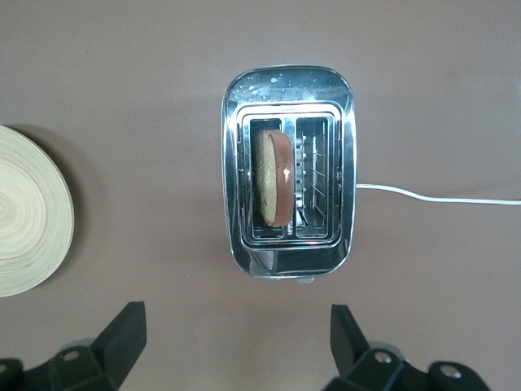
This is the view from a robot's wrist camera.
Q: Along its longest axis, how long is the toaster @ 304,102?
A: 24.6 cm
